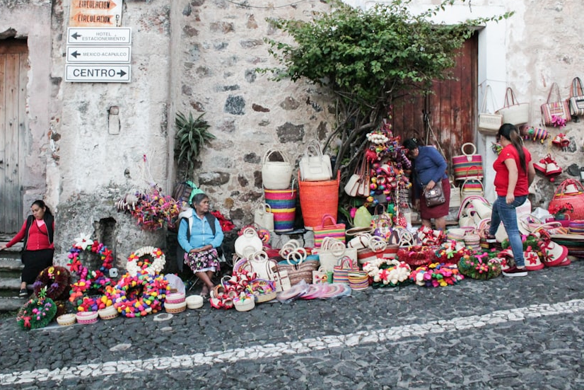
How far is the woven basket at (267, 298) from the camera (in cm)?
443.4
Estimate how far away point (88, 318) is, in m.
4.340
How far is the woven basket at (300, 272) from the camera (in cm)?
481.6
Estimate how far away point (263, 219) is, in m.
5.551
